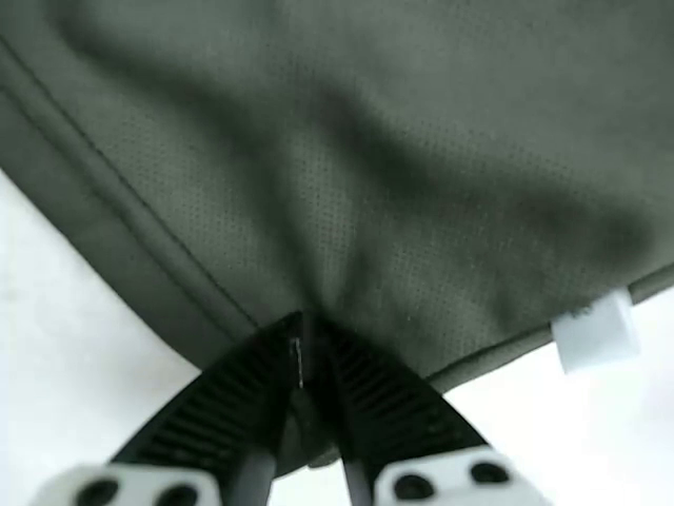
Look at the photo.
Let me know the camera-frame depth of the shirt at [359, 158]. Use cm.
11.4 cm
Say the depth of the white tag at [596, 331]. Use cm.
11.7 cm
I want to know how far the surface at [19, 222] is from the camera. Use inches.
4.9 in
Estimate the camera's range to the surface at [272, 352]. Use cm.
10.8 cm
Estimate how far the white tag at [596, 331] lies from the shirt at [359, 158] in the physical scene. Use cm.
7.2 cm
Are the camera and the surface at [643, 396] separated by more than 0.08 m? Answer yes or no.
Yes
